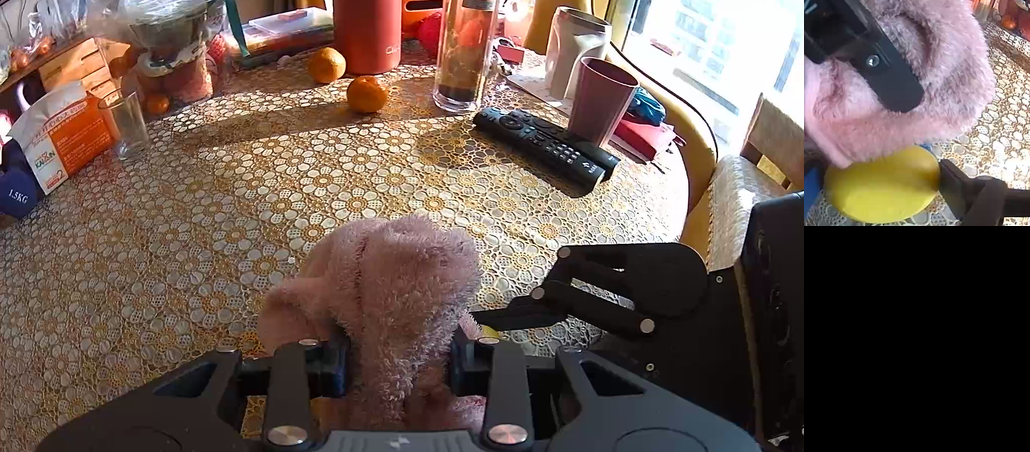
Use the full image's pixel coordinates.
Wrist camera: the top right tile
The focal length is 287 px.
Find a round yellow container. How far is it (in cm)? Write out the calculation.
Pixel: (883, 191)
Edges: (828, 203), (939, 175)
Size in the image = √((939 − 828)² + (203 − 175)²) = 114 px
True size ≈ 5.1 cm
Distance from the camera = focal length × true size ÷ size in the image = 287 × 5.1 ÷ 114 = 12.8 cm
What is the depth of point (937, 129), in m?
0.136
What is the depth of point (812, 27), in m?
0.076
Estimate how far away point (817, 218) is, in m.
0.167
